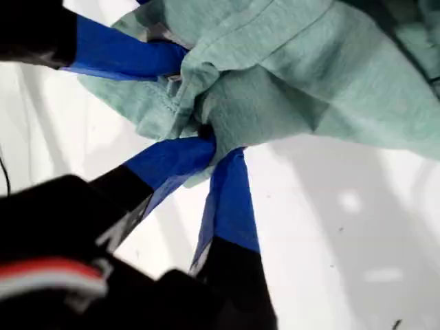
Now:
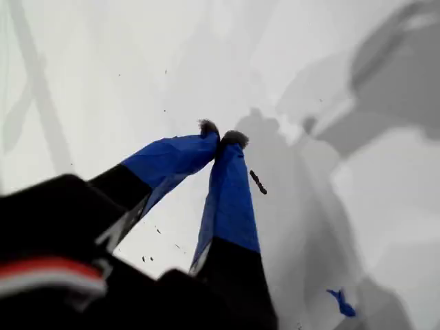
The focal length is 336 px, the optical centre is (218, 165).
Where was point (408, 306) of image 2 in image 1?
out of view
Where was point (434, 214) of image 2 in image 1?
out of view
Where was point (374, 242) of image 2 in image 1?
out of view
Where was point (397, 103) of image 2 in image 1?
out of view
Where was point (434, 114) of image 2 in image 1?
out of view
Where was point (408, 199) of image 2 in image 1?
out of view
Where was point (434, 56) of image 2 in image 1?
out of view
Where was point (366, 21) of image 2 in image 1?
out of view
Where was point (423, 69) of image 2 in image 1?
out of view
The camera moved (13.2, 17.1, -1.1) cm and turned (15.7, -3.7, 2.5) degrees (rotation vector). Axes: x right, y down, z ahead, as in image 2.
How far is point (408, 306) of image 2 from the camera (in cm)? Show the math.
Same point in image 1: out of view, so can't triangulate
Depth by eye ≈ 13.0 cm
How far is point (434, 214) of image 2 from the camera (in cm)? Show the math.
Same point in image 1: out of view, so can't triangulate
Depth by eye ≈ 12.1 cm
